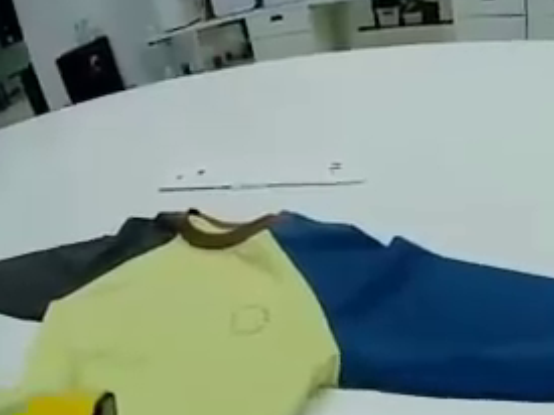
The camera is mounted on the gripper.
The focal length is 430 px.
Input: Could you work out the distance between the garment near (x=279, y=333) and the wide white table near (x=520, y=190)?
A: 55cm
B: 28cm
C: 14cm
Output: B
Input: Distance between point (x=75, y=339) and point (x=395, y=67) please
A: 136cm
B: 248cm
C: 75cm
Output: C
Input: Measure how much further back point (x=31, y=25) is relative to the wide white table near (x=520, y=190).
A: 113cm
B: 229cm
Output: B
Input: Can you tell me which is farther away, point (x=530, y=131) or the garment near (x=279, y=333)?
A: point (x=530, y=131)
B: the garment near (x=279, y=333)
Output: A
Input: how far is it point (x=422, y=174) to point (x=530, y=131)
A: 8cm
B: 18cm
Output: B
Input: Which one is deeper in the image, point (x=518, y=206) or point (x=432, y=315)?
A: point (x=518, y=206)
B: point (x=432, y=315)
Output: A
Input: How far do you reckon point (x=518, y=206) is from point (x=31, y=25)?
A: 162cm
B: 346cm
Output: B
